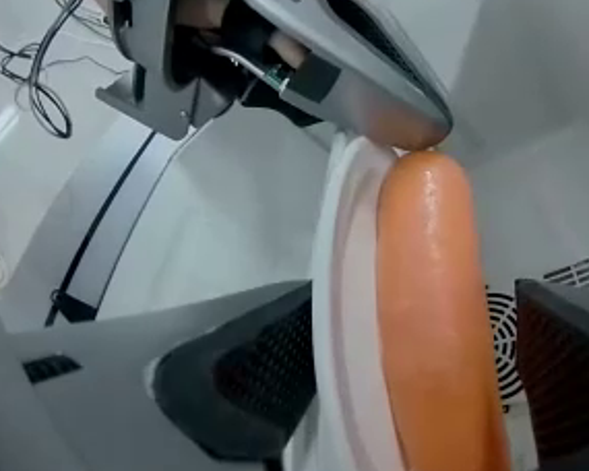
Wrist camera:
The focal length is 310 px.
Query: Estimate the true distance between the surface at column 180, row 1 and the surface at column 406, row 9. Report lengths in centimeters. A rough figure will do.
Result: 15 cm
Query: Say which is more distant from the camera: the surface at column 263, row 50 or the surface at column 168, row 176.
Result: the surface at column 168, row 176
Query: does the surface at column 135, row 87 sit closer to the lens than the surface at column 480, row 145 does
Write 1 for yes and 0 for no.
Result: 1
